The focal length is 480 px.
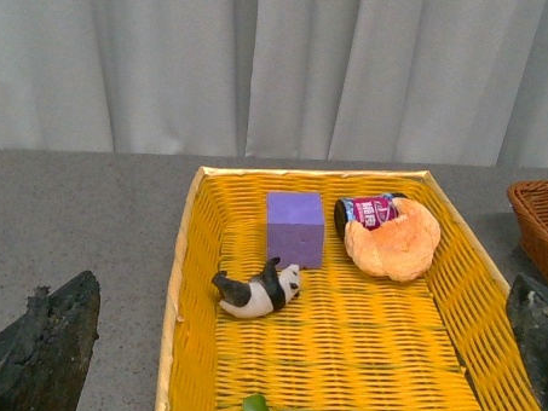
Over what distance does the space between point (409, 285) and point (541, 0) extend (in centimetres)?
41.7

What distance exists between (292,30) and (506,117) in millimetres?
346

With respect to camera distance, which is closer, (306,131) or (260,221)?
(260,221)

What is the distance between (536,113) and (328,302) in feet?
1.57

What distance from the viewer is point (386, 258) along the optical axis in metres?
0.47

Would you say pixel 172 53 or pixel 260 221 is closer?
pixel 260 221

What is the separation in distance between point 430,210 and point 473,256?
9.5 centimetres

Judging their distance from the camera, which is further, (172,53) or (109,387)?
(172,53)

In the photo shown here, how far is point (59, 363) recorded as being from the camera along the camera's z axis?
80mm

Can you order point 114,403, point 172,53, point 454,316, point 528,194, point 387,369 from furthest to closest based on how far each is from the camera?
point 172,53 → point 528,194 → point 454,316 → point 387,369 → point 114,403

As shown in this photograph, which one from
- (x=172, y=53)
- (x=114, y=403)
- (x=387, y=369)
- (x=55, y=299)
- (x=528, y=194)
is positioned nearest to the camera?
(x=55, y=299)

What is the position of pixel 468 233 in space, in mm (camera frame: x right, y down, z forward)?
(192, 28, 483)

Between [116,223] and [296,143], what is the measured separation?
11.36 inches

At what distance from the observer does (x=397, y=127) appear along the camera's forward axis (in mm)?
708

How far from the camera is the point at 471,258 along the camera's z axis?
461mm

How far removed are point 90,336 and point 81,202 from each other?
545mm

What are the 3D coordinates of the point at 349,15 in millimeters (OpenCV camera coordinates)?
(97, -247, 625)

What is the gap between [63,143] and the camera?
2.278 ft

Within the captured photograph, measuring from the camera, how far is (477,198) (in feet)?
2.18

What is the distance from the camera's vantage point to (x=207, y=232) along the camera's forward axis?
1.682ft

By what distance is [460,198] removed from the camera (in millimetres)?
663

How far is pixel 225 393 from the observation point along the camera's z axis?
1.245 feet

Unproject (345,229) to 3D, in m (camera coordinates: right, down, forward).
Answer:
(0.075, 0.025, 0.514)
